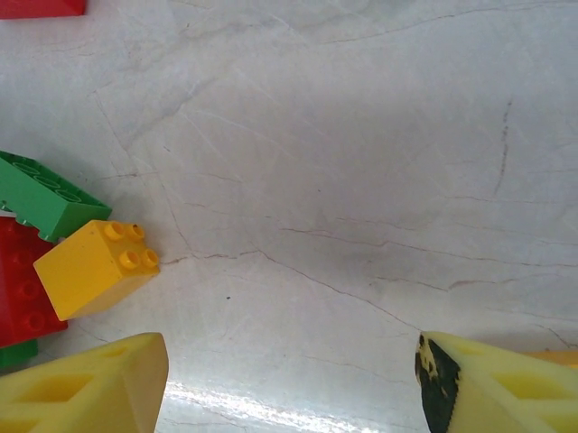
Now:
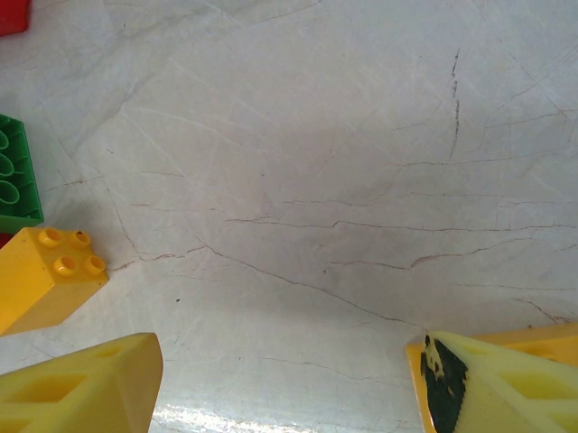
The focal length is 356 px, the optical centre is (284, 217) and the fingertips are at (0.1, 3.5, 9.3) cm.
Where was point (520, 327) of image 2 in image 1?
[539, 349]
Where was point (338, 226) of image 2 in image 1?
[386, 246]
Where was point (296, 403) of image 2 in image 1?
[335, 399]
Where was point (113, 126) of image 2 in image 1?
[171, 125]
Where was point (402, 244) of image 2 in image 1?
[443, 267]
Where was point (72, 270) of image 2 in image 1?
[136, 263]
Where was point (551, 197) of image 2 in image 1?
out of view
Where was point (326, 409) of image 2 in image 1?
[361, 406]
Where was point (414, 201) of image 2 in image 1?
[457, 231]
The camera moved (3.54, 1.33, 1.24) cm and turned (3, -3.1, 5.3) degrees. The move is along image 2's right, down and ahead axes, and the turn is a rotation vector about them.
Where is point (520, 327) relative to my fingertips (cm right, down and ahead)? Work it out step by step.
Match in image 1: (539, 349)
Lens distortion: small
Without the rotation = (539, 349) rotated by (-3, 3.1, -5.3) degrees = (588, 350)
Disparity in x = 588 - 520 = 68 px
Pixels from centre = 588 - 284 = 304 px
Depth = (focal length * move right - pixels from centre * move ahead) / disparity = (356 * 3.54 - 304 * 1.24) / 68 = (1260.24 - 376.96) / 68 = 883.28 / 68 = 13.0 cm
Right of the camera = (x - centre x) * depth / focal length = (520 - 284) * 13.0 / 356 = 8.6 cm
Down from the camera = (y - centre y) * depth / focal length = (327 - 217) * 13.0 / 356 = 4.0 cm
Offset = (right, down, depth) - fingertips = (8.6, 4.0, 13.0) - (0.1, 3.5, 9.3) = (8.5, 0.5, 3.7) cm
If I closed now, would that point be between the fingertips? no
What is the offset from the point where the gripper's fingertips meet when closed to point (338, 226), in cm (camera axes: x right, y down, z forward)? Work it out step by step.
Match in image 1: (386, 246)
Lens distortion: small
Without the rotation = (386, 246) rotated by (-3, 3.1, -5.3) degrees = (411, 255)
Disparity in x = 411 - 338 = 73 px
Pixels from centre = 411 - 284 = 127 px
Depth = (focal length * move right - pixels from centre * move ahead) / disparity = (356 * 3.54 - 127 * 1.24) / 73 = (1260.24 - 157.48) / 73 = 1102.76 / 73 = 15.1 cm
Right of the camera = (x - centre x) * depth / focal length = (338 - 284) * 15.1 / 356 = 2.3 cm
Down from the camera = (y - centre y) * depth / focal length = (226 - 217) * 15.1 / 356 = 0.4 cm
Offset = (right, down, depth) - fingertips = (2.3, 0.4, 15.1) - (0.1, 3.5, 9.3) = (2.2, -3.1, 5.8) cm
If I closed now, would that point be between the fingertips? no
